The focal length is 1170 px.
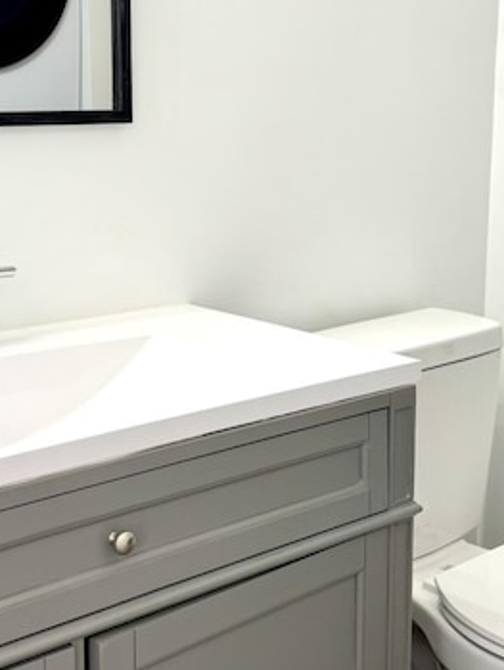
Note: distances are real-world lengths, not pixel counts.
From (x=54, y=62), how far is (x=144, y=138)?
20 cm

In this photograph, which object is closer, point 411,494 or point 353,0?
point 411,494

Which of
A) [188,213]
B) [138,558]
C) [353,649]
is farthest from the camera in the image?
[188,213]

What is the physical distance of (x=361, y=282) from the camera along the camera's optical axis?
213 centimetres

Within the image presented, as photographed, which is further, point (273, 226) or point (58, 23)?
point (273, 226)

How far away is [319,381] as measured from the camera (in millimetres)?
1386

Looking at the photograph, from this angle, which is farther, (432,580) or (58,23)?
(432,580)

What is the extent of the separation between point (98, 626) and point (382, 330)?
93cm

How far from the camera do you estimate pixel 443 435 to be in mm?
1951

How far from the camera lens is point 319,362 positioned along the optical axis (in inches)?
58.2

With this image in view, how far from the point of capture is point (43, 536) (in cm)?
115

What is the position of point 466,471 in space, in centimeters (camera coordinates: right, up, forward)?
(37, -23, 202)

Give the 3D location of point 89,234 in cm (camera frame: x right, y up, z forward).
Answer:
(-24, 15, 171)

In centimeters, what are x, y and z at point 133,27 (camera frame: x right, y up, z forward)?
(-18, 46, 171)

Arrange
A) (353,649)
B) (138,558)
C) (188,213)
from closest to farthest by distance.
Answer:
(138,558) < (353,649) < (188,213)

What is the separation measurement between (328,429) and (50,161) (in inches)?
22.6

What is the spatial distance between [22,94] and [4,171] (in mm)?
108

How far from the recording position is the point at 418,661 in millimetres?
2018

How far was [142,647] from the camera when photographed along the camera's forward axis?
1.26 meters

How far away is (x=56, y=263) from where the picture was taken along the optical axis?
66.2 inches

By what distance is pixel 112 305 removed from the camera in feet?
5.77

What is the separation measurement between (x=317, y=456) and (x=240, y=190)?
62cm

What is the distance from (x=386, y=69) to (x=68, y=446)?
47.1 inches
